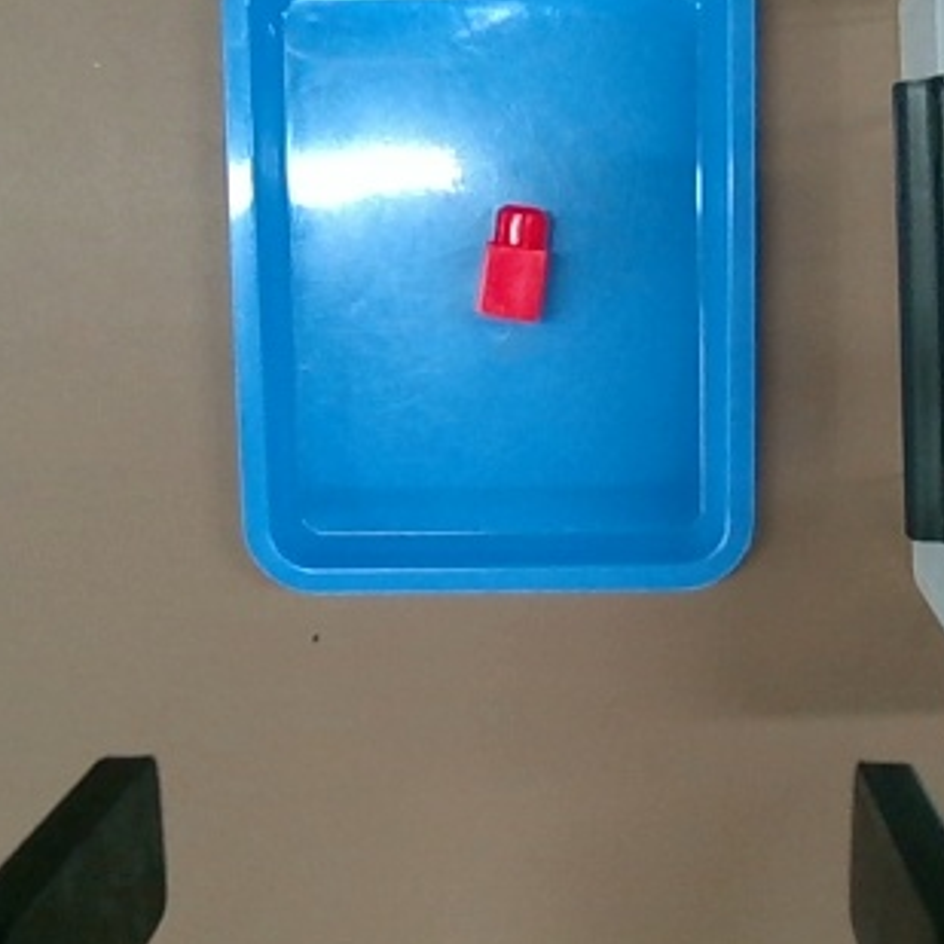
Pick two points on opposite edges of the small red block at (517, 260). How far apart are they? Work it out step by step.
True span: about 5.7 cm
Edges: (509, 318), (525, 206)
Span in pixels = sqrt((525 - 509)^2 + (318 - 206)^2) = 113 px
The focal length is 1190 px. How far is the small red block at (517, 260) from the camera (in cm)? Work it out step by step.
Depth = focal length * true span / span in pixels = 1190 * 5.7 / 113 = 60.0 cm
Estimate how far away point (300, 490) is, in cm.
63.2
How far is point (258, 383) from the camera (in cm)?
60.7
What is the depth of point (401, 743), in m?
0.65
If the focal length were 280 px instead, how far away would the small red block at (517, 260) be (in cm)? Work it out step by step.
Depth = focal length * true span / span in pixels = 280 * 5.7 / 113 = 14.1 cm
